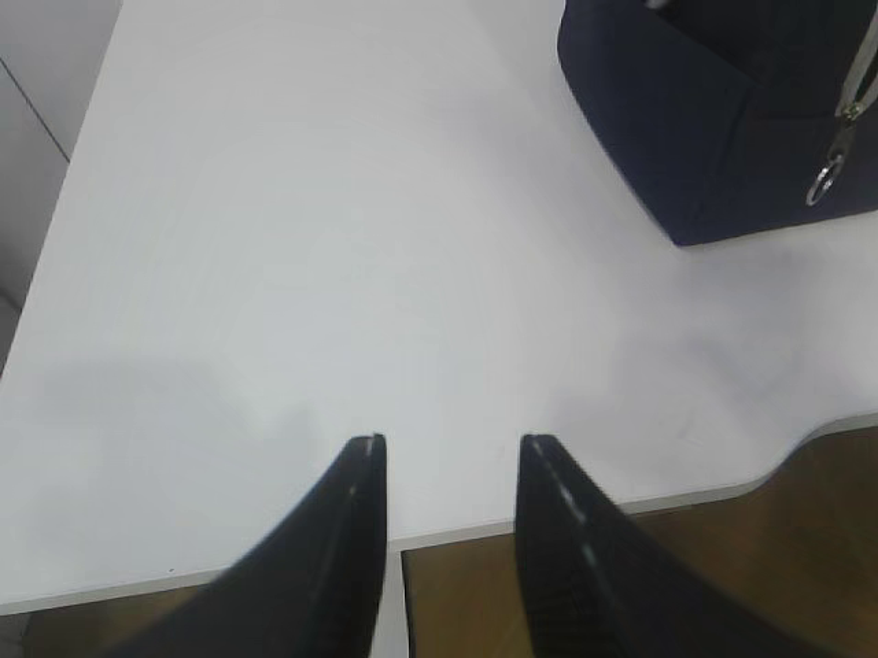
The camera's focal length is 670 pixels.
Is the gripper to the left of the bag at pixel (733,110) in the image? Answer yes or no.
Yes

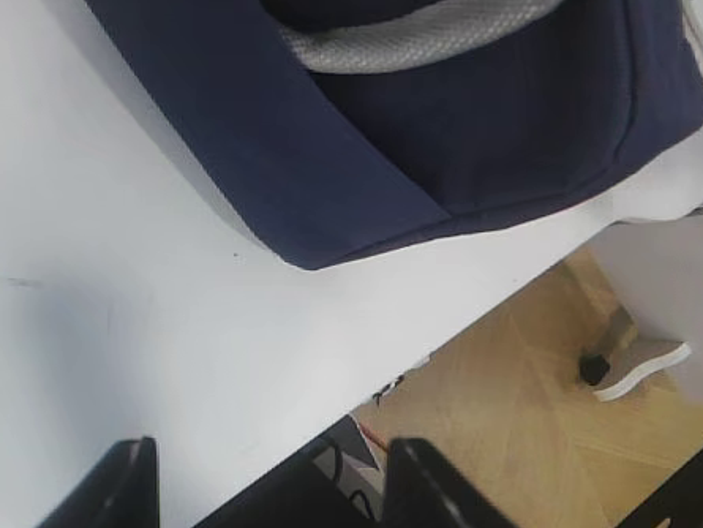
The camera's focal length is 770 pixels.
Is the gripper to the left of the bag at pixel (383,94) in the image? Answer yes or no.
Yes

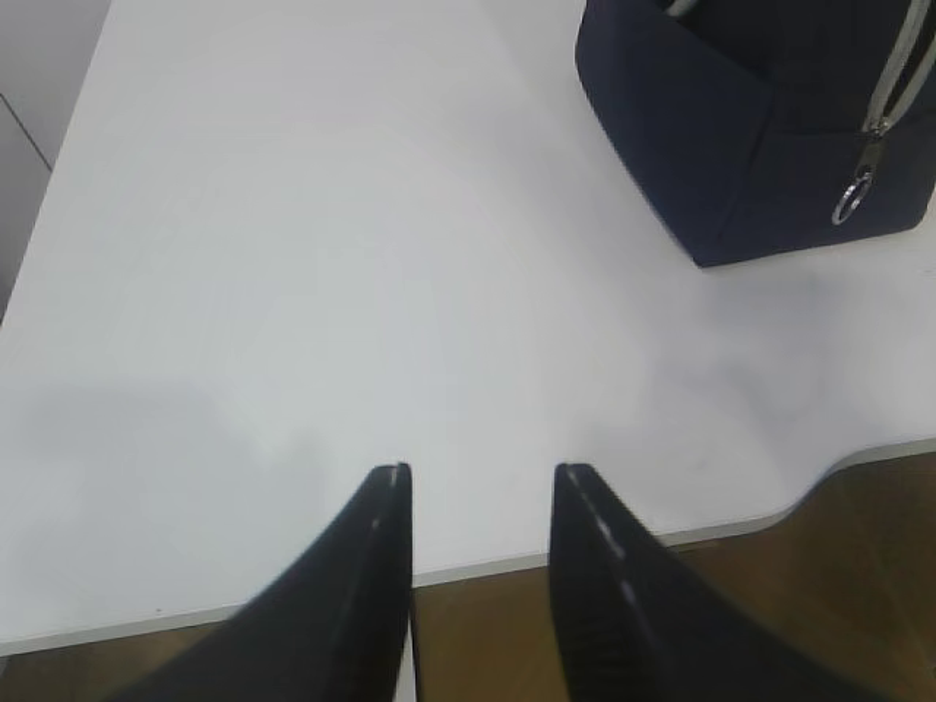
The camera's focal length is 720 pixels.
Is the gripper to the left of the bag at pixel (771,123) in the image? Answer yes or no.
Yes

